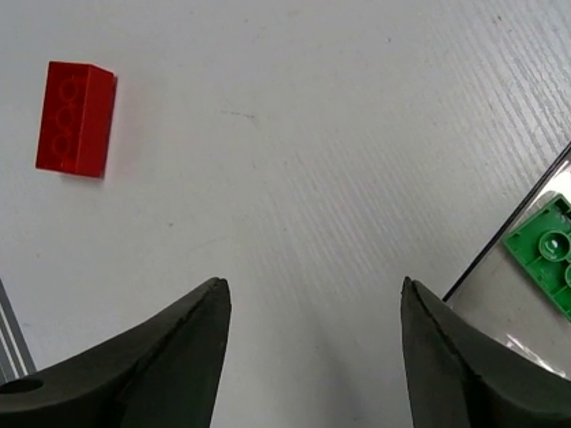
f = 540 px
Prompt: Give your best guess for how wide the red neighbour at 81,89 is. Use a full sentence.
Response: The red neighbour at 81,89 is approximately 3.8 centimeters in width.

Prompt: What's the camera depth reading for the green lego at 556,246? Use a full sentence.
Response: The green lego at 556,246 is at a depth of 22.8 centimeters.

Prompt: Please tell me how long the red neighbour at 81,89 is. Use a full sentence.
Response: The longest measurement of the red neighbour at 81,89 is around 6.3 centimeters.

